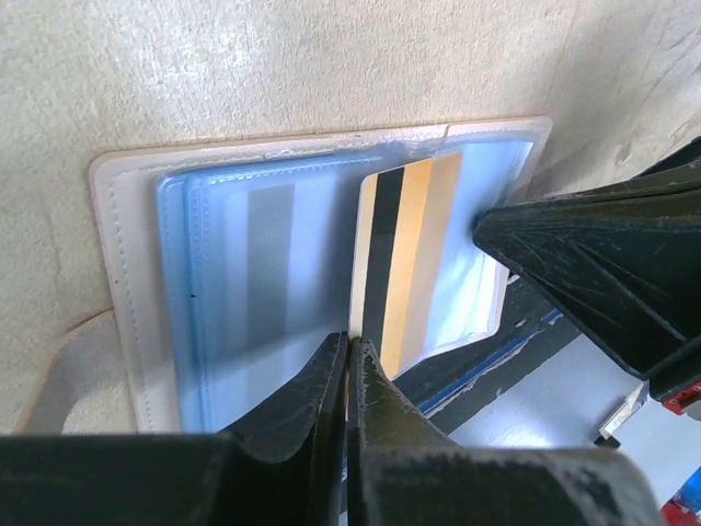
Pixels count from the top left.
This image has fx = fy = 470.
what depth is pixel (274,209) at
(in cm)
about 12.7 cm
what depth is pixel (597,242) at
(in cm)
about 15.5 cm
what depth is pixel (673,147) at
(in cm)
about 26.5 cm
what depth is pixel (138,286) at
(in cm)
about 12.2 cm
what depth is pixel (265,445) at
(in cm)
about 6.8 cm
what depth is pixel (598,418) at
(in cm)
about 56.7 cm
